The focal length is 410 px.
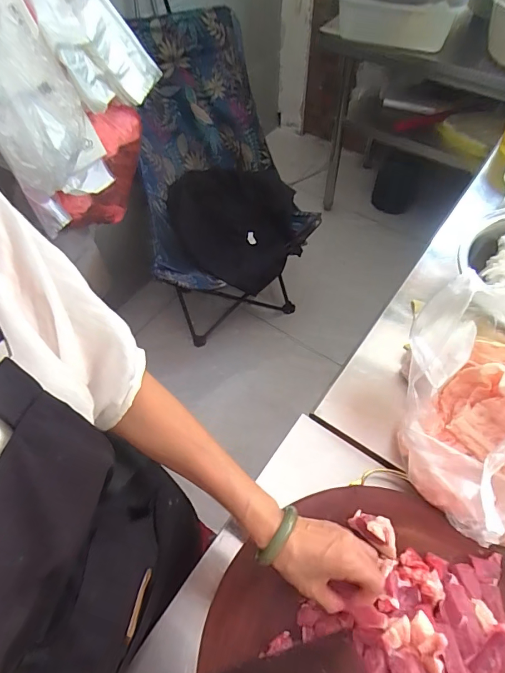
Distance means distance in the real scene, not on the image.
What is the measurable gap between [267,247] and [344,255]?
0.664m

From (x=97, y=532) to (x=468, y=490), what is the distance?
1.278ft

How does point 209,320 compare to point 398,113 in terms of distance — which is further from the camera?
point 209,320

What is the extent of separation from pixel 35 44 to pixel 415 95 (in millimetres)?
1308

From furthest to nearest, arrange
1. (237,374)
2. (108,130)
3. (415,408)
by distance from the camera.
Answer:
1. (237,374)
2. (108,130)
3. (415,408)

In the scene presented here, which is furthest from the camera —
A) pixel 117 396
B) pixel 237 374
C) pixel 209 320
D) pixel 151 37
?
pixel 209 320

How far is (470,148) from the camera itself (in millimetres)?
1555

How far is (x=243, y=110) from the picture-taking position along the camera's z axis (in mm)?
1430

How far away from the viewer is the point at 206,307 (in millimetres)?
2238

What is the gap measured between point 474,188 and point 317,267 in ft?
3.269

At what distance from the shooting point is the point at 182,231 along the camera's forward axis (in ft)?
4.869

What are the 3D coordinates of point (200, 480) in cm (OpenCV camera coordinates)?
(-5.3, 14.8, 41.9)

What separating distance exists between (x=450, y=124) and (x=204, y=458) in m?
1.689

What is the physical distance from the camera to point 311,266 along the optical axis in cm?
199.7

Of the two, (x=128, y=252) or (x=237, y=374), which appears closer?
(x=128, y=252)

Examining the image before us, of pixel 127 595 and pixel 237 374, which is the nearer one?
pixel 127 595

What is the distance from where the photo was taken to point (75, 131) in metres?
0.922

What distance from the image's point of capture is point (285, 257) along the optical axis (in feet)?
4.796

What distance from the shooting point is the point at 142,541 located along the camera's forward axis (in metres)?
0.407

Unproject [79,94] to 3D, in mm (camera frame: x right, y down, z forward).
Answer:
(-391, -547, 922)

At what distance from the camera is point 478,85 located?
4.067ft

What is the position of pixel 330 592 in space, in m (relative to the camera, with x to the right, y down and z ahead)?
(0.081, 0.266, 0.426)

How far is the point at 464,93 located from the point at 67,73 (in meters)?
1.198
